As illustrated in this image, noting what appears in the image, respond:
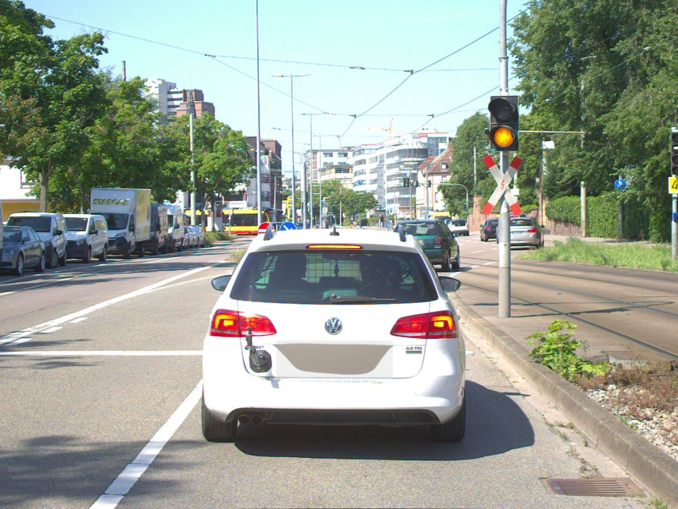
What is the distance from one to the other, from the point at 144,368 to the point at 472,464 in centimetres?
629

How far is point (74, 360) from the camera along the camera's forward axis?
15.6m

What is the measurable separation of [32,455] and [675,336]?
9.53m

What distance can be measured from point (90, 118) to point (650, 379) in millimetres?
50669

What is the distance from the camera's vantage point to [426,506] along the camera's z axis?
26.1 ft

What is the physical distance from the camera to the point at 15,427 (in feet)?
34.7

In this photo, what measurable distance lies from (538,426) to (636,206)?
6477 cm

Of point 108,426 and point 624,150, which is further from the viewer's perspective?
point 624,150

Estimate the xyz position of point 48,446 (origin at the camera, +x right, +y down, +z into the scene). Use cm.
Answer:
(-196, 129, 984)

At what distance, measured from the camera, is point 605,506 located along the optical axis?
796 centimetres

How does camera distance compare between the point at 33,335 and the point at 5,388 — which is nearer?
the point at 5,388

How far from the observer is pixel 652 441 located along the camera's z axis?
9.68 m

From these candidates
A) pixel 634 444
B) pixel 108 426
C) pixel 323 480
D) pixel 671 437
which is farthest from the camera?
pixel 108 426

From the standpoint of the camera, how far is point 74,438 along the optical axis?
10069 millimetres

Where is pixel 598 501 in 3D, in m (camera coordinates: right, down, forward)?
(1.47, 1.38, 8.21)

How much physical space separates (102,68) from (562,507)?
55.1 meters

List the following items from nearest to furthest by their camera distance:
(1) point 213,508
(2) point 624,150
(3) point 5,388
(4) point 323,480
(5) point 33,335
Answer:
(1) point 213,508, (4) point 323,480, (3) point 5,388, (5) point 33,335, (2) point 624,150

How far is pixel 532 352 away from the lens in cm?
1512

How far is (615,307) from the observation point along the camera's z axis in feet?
72.5

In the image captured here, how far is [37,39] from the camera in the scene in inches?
1538

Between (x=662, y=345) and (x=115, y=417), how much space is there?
687 centimetres

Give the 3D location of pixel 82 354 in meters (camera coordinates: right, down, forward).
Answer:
(-2.87, 1.11, 16.27)

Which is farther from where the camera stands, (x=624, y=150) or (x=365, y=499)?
(x=624, y=150)
